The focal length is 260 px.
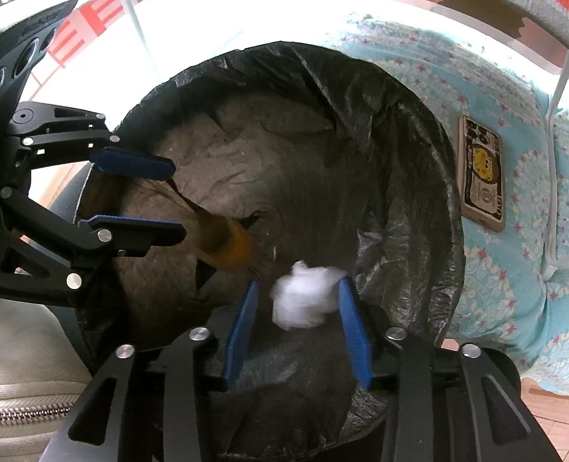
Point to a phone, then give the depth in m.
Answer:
[482,172], 0.240 m

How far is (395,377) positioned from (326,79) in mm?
140

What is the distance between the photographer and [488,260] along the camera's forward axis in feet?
0.711

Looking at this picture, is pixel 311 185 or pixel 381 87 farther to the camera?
pixel 311 185

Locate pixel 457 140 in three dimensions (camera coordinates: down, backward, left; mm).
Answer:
(-117, -260, -222)

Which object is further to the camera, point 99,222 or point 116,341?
point 116,341

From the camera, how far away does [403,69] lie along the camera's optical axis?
302 millimetres

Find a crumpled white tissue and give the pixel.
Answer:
(303, 301)

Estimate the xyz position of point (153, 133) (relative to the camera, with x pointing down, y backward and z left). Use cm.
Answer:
(-7.2, -16.3, 9.9)

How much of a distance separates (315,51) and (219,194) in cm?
13.8

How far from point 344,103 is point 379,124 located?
0.023 metres

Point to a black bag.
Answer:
(386, 91)

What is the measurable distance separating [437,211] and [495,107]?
365mm

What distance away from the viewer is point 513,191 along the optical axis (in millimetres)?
232

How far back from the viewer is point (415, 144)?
0.102 metres

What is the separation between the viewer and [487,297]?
208 mm

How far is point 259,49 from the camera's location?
12.7 centimetres

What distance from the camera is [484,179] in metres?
0.237

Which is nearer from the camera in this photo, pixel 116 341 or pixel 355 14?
pixel 116 341

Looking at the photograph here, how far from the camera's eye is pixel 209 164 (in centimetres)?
20.2
